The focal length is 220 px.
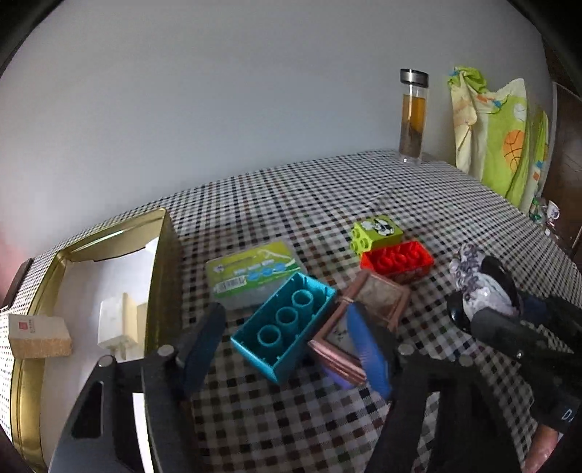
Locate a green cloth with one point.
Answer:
[506,138]

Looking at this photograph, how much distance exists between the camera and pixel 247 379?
5.13 inches

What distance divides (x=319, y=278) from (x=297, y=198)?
15.0 cm

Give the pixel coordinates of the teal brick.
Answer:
(284,328)

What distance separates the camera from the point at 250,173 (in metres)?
0.397

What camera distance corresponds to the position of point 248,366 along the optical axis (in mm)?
138

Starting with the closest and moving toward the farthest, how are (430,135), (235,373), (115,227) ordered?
1. (235,373)
2. (115,227)
3. (430,135)

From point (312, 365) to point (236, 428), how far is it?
0.068 m

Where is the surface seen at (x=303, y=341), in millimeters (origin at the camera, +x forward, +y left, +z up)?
(115, -10, -51)

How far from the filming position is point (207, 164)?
37.2 centimetres

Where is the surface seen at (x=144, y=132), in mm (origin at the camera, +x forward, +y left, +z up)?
(293, 246, 204)

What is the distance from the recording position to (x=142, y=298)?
181 millimetres

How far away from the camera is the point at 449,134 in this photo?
0.487 m

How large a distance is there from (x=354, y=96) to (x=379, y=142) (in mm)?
134

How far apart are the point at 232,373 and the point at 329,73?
1.584 feet

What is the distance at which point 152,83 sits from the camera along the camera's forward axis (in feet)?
0.802

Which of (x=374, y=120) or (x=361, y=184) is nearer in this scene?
(x=361, y=184)

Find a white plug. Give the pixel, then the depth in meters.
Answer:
(116,324), 0.135 meters

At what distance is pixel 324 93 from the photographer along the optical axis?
1.151 feet

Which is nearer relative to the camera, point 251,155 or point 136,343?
point 136,343

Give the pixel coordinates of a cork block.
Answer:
[38, 337]
